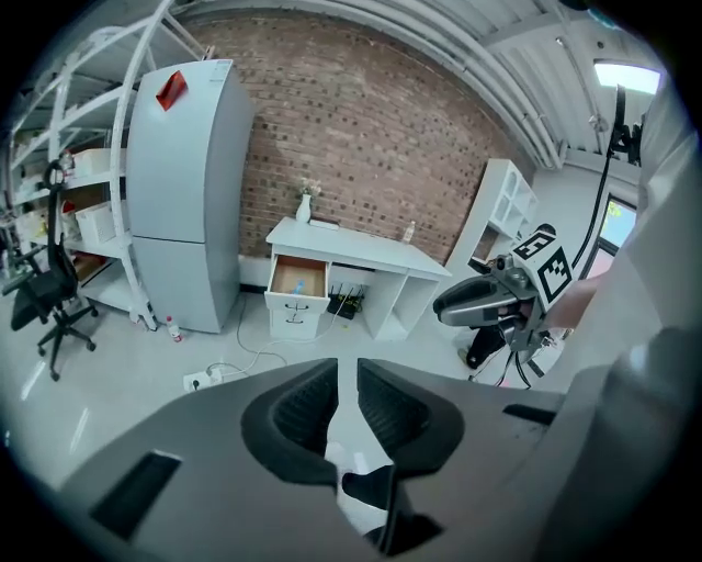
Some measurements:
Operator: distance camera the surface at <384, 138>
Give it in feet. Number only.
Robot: 3.9
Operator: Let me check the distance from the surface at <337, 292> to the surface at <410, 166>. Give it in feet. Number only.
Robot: 4.9
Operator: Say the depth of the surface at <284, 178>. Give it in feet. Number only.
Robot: 3.8
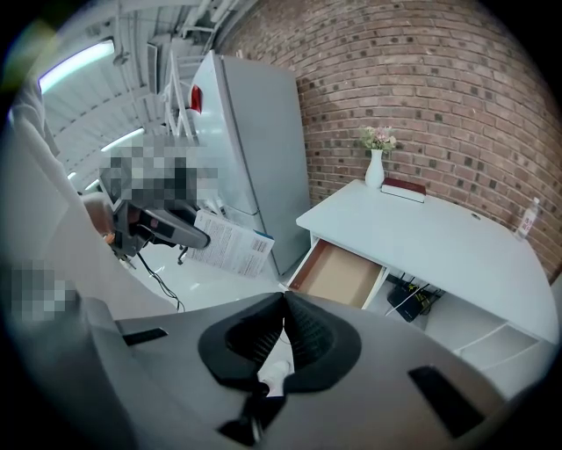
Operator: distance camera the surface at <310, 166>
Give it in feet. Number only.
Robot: 3.6
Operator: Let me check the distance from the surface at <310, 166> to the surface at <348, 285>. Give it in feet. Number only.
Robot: 3.1
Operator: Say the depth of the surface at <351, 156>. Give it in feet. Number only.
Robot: 2.6
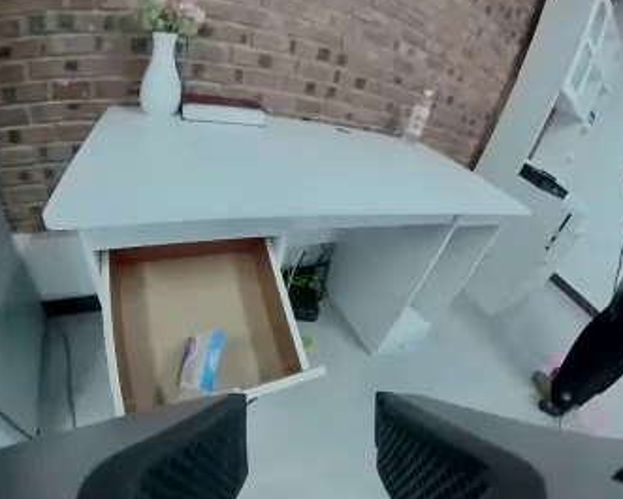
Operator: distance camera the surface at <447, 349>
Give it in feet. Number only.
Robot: 4.6
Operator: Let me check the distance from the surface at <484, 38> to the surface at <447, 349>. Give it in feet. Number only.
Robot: 5.6
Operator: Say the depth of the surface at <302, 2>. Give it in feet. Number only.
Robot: 2.6
